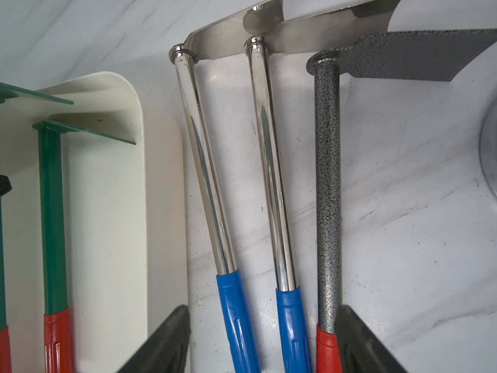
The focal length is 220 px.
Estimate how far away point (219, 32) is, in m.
0.224
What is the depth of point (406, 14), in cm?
21.5
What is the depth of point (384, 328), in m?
0.209
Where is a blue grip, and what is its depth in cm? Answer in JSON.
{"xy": [238, 326], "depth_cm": 22.2}
